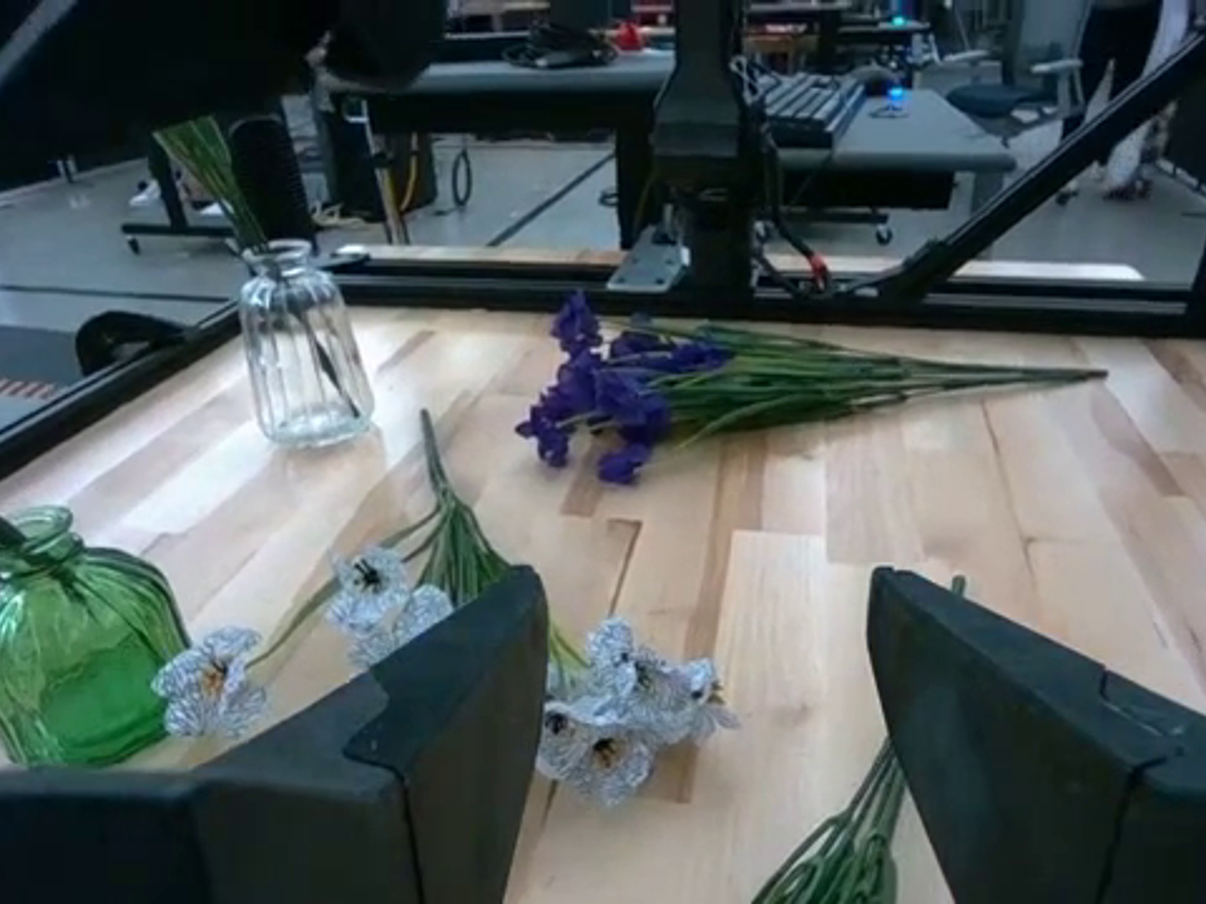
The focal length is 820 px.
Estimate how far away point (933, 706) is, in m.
0.087
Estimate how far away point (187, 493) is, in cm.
43.2
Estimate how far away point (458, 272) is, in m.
0.713
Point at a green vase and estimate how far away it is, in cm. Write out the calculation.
Location: (64, 639)
Endpoints: (18, 546), (123, 757)
Size in the image = √((123 - 18)² + (757 - 546)²) = 236 px
Real size ≈ 8.0 cm
Distance from the camera = focal length × real size / size in the image = 820 × 8.0 / 236 = 27.8 cm
